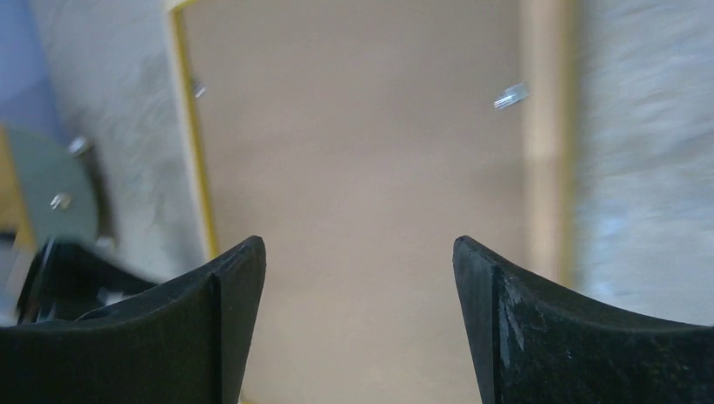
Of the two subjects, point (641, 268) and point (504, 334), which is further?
point (641, 268)

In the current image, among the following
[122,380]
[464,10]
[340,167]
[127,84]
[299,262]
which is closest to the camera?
[122,380]

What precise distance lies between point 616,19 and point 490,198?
0.102 metres

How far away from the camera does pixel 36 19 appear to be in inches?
24.42

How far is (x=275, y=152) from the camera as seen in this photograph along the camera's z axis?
31.7cm

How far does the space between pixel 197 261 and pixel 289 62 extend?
27.2 centimetres

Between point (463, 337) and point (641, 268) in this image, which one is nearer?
point (641, 268)

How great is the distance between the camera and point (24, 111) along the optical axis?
636mm

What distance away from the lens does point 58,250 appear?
335 mm

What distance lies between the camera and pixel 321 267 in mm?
313

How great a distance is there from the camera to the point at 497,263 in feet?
0.357

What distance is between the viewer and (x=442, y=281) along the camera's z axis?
0.806 ft

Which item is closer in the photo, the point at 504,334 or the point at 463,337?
the point at 504,334

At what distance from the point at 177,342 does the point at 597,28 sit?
0.672 feet

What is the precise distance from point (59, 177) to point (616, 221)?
645mm

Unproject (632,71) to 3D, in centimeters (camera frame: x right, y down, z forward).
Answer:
(12.3, -5.8, 16.5)

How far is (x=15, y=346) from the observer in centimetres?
4.5

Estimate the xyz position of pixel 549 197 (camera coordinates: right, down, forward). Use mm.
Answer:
(101, -2, 197)

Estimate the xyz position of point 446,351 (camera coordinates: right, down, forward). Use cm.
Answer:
(6.1, 10.1, 25.4)

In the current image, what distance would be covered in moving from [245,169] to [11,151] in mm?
382

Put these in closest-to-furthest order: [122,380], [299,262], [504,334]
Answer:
[122,380] < [504,334] < [299,262]

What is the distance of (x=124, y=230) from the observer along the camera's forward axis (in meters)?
0.565

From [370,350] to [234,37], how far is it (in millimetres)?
279
